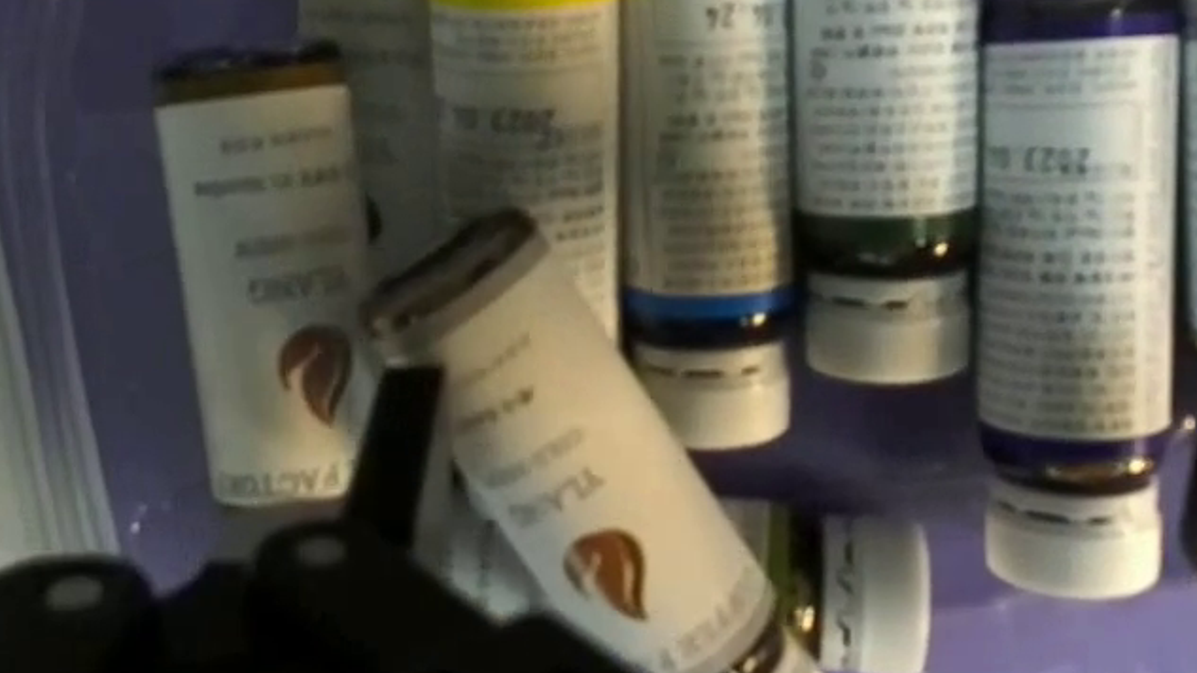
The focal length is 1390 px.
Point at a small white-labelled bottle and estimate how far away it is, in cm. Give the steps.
Location: (589, 486)
Opposite edges: (511, 548), (675, 440)
Span in pixels = √((675 − 511)² + (548 − 440)²) = 196 px
True span ≈ 2.3 cm
Distance from the camera = focal length × true span ÷ span in pixels = 1390 × 2.3 ÷ 196 = 16.3 cm
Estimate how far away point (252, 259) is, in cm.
16.6
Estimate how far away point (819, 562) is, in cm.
19.0
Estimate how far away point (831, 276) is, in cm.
18.2
